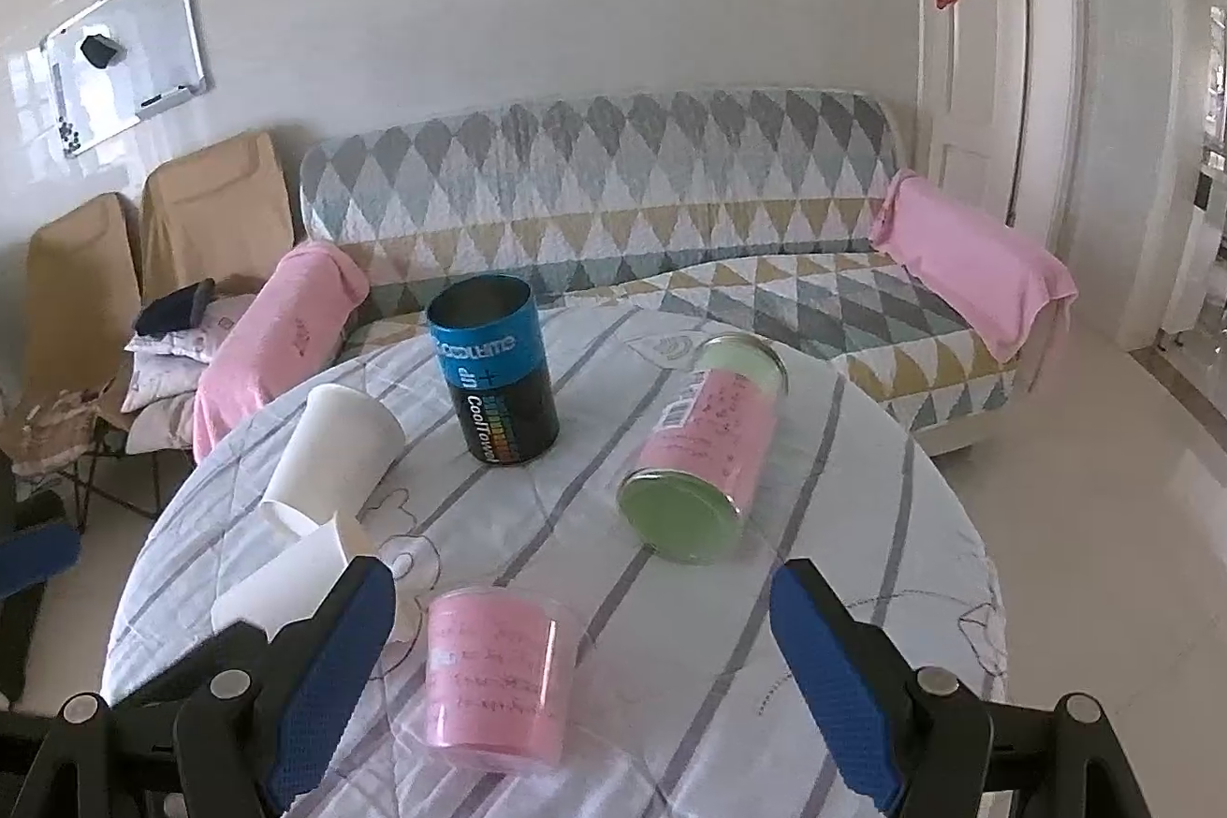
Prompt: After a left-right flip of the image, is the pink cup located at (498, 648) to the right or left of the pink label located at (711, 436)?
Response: right

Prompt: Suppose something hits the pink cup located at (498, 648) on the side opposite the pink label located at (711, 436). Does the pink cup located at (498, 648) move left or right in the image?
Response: right

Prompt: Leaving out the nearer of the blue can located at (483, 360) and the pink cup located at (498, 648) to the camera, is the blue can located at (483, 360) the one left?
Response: yes

